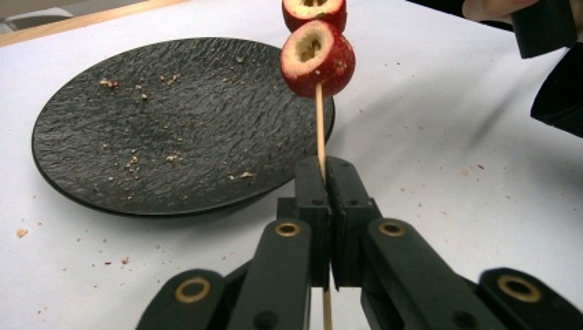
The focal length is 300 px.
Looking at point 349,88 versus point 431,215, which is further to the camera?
point 349,88

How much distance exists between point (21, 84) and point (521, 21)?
1.251 ft

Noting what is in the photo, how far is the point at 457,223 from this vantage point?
0.182m

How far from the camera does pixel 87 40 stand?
32.4 cm

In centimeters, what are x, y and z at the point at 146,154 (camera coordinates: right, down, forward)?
(-9.6, -0.7, 19.7)

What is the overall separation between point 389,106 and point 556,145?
0.132 meters

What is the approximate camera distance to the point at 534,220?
0.185 metres

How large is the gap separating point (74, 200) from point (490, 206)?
24.7 centimetres

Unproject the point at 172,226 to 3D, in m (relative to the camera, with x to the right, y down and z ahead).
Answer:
(-0.069, 0.036, 0.174)

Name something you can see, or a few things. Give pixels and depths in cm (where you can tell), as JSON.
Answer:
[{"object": "wooden skewer", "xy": [319, 116]}, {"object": "black plate", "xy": [103, 145], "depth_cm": 19.7}]

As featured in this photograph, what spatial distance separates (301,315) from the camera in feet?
0.157

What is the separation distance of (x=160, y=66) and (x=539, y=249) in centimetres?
31.1

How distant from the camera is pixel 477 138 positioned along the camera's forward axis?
0.239 m

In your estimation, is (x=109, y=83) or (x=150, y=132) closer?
(x=150, y=132)

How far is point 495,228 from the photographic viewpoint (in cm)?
18.0

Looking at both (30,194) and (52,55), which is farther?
(52,55)

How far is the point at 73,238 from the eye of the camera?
6.53 inches

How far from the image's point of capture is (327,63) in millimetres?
102
